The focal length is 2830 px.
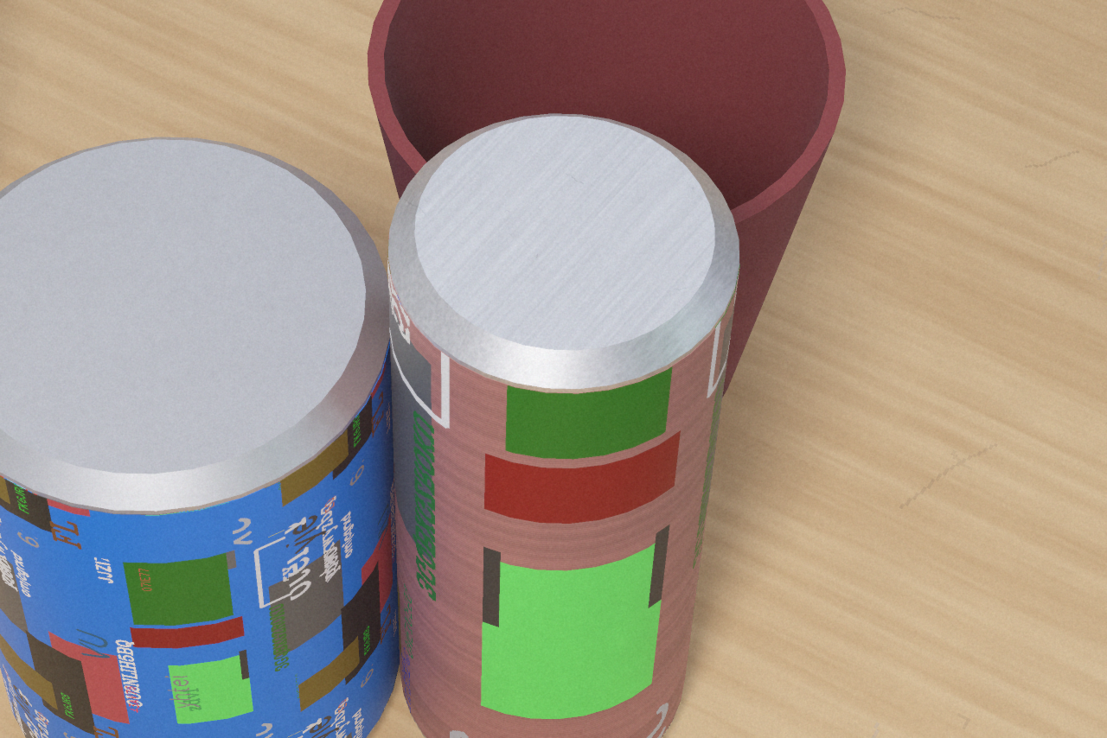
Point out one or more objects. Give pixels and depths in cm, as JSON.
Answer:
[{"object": "can", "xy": [554, 425], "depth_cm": 41.7}]

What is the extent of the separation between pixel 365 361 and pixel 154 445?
3.6 cm

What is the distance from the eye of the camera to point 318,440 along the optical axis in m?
0.431

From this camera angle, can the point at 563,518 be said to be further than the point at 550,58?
No

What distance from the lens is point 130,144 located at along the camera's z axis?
46.1cm

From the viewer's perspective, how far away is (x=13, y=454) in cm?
42.6

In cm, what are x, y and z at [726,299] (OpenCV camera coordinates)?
(2.6, -1.0, 42.0)

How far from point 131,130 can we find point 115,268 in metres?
0.166

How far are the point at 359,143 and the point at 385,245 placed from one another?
29 mm

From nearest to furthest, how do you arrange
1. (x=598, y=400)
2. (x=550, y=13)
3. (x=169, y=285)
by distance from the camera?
(x=598, y=400)
(x=169, y=285)
(x=550, y=13)

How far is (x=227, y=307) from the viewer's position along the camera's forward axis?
44.2cm

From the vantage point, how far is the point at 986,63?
625 mm

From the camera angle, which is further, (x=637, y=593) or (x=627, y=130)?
(x=637, y=593)

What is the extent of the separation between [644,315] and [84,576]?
100mm

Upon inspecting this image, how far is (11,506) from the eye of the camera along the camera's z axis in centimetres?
43.4

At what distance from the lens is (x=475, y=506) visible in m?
0.441

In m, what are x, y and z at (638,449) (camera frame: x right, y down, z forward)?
(0.013, 0.012, 0.427)

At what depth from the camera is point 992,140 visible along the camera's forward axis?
2.009 ft
